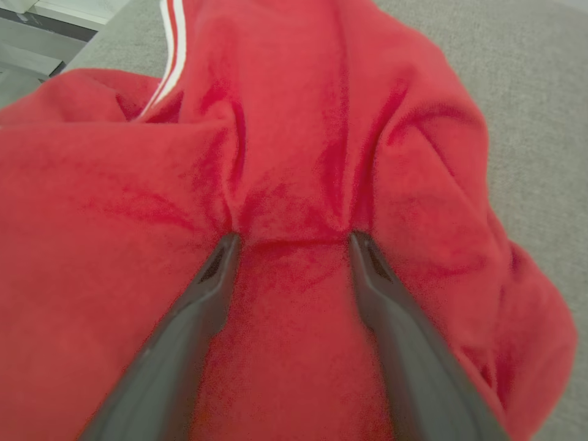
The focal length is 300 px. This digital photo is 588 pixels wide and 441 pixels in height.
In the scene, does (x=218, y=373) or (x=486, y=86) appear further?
(x=486, y=86)

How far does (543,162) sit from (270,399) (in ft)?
0.406

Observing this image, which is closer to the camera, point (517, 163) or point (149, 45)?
point (517, 163)

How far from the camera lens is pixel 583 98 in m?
0.120

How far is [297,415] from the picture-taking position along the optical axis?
0.269ft

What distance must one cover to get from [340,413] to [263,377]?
0.023m

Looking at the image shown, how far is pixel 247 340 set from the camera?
0.295ft

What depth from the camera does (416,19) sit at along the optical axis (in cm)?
14.1

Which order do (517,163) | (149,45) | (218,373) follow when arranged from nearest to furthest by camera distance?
(218,373) → (517,163) → (149,45)

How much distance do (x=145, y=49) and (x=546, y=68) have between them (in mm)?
192

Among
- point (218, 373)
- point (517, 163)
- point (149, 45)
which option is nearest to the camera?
point (218, 373)

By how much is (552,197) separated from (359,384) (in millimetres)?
92

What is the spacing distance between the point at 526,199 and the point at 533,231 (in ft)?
0.038

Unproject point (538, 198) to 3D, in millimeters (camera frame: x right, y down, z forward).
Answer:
(85, -8, 102)

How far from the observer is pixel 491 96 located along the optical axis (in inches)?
4.68

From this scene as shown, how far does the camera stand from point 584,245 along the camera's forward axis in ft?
0.314

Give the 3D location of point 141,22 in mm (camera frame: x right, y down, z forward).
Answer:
(-85, -110, 157)

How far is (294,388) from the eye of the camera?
0.277ft

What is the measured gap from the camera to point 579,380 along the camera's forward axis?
0.082m

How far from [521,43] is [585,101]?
0.128 feet

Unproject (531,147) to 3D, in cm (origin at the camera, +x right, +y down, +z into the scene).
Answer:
(8.9, -2.7, 10.9)

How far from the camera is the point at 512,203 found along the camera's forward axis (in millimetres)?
101

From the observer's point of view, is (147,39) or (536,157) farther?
(147,39)
